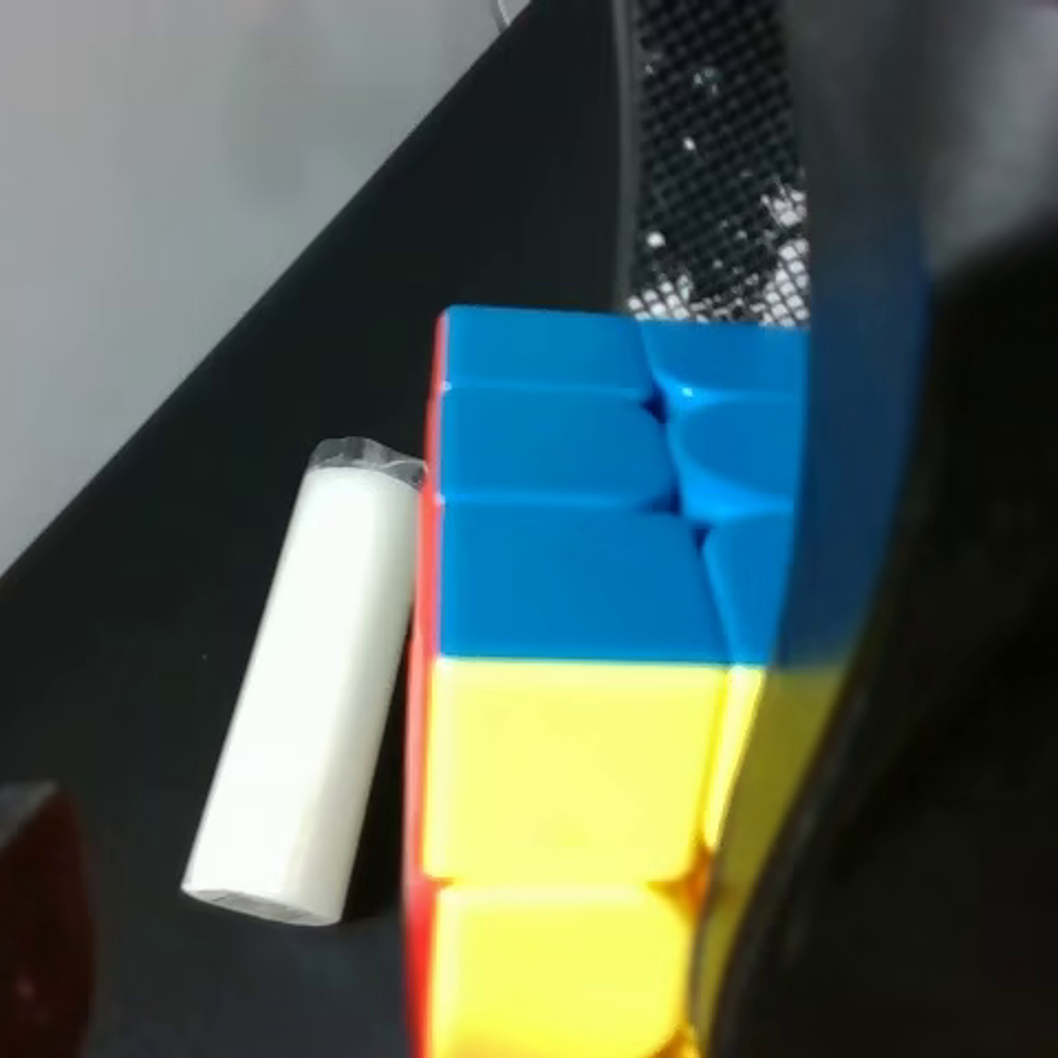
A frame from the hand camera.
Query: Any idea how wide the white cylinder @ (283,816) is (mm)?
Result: 48 mm
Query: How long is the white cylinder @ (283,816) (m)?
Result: 0.162 m
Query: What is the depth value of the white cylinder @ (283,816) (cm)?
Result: 42.4 cm
